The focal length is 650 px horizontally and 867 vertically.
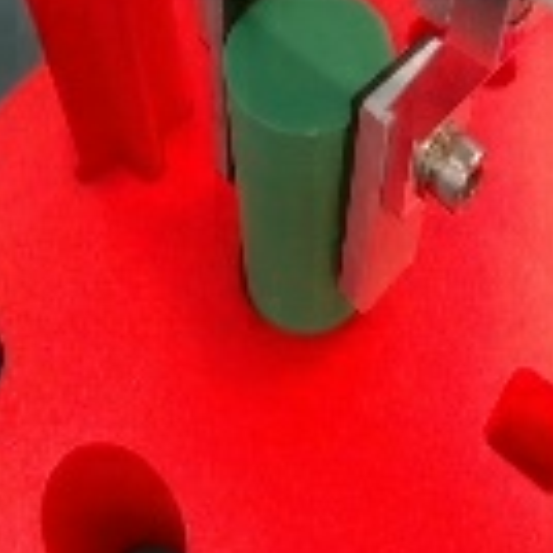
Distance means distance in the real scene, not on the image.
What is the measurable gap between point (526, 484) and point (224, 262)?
81mm

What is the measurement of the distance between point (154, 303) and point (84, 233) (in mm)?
27

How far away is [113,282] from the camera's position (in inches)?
6.47

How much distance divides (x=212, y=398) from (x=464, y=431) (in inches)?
2.22

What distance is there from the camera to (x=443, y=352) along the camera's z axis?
0.15m

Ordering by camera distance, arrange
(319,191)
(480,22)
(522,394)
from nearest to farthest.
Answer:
(480,22) < (319,191) < (522,394)

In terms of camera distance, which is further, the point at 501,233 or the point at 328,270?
the point at 501,233

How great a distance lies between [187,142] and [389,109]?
0.284 ft

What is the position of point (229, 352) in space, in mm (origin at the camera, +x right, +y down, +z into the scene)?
(-11, 14, 153)

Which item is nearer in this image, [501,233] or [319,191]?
[319,191]

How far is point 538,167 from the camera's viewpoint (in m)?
0.17

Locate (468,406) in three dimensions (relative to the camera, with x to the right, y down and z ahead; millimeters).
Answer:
(43, 22, 143)

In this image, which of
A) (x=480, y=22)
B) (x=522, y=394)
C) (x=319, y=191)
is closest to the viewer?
(x=480, y=22)

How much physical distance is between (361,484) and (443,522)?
18 mm

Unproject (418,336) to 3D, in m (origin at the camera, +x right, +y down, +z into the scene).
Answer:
(0.033, 0.011, 0.151)

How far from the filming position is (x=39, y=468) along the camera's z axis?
14.3cm

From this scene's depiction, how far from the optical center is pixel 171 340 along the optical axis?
0.510 ft

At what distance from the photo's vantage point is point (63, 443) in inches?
5.70

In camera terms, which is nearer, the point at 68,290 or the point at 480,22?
the point at 480,22

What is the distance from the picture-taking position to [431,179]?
0.11 meters

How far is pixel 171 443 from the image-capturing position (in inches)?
5.64

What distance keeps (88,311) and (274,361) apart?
0.158 ft

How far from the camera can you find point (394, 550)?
0.13 metres
